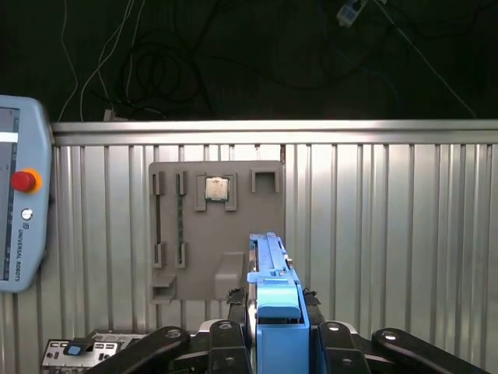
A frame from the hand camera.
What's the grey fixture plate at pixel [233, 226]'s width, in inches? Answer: Approx. 8.1 inches
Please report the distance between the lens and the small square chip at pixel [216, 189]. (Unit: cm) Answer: Approx. 46.2 centimeters
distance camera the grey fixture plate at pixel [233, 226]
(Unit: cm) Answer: Approx. 47.5 centimeters
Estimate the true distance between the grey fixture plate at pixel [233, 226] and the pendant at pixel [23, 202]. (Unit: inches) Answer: Approx. 12.4 inches
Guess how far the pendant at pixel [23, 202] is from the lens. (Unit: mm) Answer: Approx. 454 millimeters
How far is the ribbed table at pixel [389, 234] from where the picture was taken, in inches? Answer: Approx. 18.8 inches
